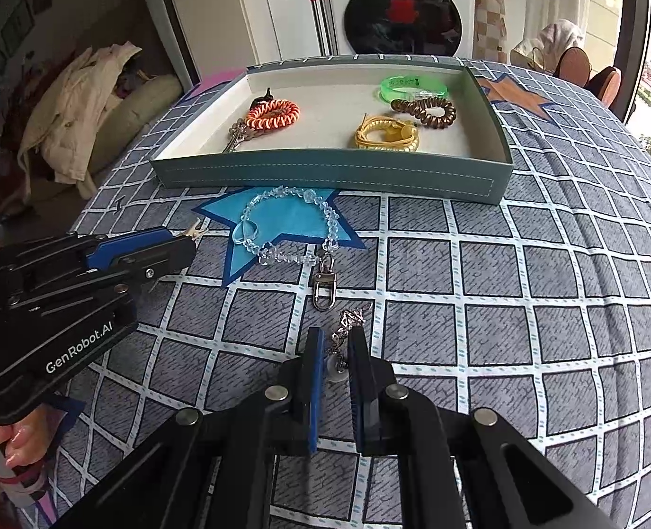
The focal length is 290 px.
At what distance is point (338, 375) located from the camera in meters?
0.13

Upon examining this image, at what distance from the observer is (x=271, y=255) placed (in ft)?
0.57

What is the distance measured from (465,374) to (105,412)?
0.694ft

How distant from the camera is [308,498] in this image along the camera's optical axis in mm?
98

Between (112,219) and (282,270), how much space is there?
0.22 metres

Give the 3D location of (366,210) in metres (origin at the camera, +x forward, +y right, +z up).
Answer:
(0.186, 0.027, 0.035)

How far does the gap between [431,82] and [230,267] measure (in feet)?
0.98

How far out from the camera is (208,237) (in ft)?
0.64

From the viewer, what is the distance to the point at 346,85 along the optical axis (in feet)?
1.01

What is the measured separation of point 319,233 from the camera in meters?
0.18

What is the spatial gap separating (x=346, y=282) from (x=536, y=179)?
0.18m

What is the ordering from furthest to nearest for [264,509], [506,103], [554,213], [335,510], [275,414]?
[506,103] → [554,213] → [335,510] → [275,414] → [264,509]

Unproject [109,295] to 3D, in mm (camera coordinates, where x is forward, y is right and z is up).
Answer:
(87, -81, -12)

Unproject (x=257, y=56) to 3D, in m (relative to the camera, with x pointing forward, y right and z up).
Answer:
(0.841, -0.253, 0.754)

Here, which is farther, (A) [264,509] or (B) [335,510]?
(B) [335,510]

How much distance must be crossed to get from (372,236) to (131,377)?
174mm

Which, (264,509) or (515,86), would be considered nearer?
(264,509)

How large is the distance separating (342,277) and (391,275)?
0.03m

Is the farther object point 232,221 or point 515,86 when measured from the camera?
point 515,86

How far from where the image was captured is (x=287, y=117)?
0.819 ft

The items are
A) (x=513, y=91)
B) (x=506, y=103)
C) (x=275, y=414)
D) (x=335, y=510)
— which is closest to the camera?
(x=275, y=414)

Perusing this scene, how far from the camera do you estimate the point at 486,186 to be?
6.42 inches

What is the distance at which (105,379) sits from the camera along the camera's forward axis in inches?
5.55
